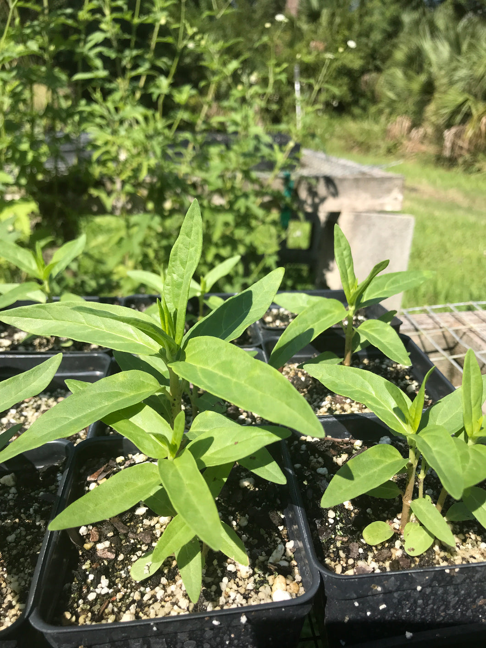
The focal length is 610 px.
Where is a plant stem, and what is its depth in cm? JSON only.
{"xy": [409, 487], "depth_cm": 22.6}
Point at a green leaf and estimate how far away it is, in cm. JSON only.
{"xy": [245, 383], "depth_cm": 17.5}
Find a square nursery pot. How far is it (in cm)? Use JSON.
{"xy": [372, 352], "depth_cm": 34.3}
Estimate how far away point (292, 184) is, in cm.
49.7
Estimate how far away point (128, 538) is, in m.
0.23
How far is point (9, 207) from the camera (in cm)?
42.4
